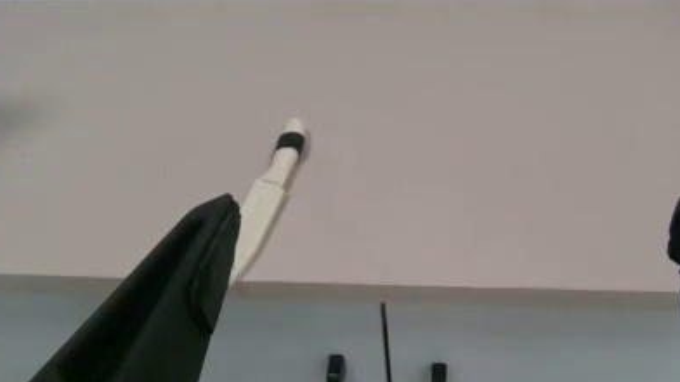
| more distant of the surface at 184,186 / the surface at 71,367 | The surface at 184,186. |
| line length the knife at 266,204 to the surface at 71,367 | 34 cm. |
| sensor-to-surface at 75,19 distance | 78 cm. |
